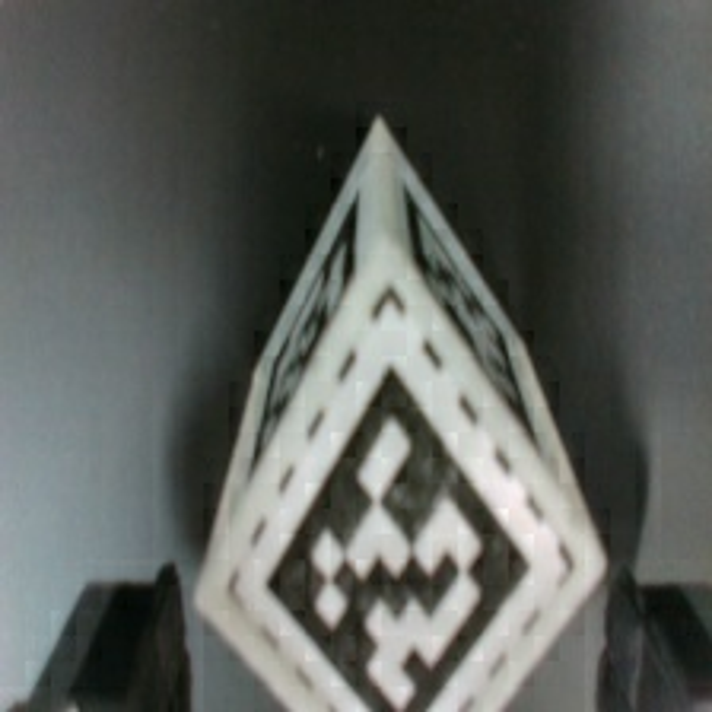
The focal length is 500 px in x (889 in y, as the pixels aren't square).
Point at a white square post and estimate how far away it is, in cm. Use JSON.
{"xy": [405, 522], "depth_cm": 5.2}
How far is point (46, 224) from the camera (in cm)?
7.5
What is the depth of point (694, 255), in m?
0.075
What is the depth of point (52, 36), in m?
0.069
